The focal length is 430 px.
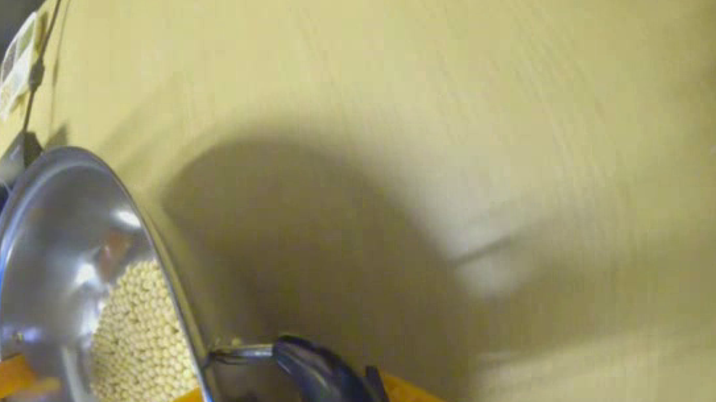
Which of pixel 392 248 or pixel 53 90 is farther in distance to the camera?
pixel 53 90

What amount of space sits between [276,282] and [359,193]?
3.09 inches

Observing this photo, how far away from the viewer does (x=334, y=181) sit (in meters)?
0.223

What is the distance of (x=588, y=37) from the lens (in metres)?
0.164

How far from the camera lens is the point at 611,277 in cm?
15.8

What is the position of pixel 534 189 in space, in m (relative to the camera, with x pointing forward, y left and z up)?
(0.177, -0.079, 0.006)

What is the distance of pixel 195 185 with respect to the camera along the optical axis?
27.3 centimetres

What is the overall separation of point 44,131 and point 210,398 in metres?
0.508

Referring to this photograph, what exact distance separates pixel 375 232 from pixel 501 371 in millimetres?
100

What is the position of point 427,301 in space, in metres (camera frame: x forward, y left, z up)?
(0.196, -0.034, -0.054)

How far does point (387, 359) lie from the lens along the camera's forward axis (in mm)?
203

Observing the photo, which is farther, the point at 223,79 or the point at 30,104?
the point at 30,104

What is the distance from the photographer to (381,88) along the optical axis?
213 mm

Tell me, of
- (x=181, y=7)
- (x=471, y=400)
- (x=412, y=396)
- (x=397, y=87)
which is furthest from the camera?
(x=181, y=7)

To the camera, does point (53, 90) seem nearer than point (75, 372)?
No

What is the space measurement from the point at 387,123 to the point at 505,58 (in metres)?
0.071

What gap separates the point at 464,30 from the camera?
0.634 feet

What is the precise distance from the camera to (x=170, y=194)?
285 millimetres

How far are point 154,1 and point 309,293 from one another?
324mm

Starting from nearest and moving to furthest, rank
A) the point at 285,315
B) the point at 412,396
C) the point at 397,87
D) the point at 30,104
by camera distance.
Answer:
the point at 412,396, the point at 397,87, the point at 285,315, the point at 30,104

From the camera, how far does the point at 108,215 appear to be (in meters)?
0.204

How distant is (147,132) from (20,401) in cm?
26.6

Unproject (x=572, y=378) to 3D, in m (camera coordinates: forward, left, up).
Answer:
(0.161, -0.102, -0.090)
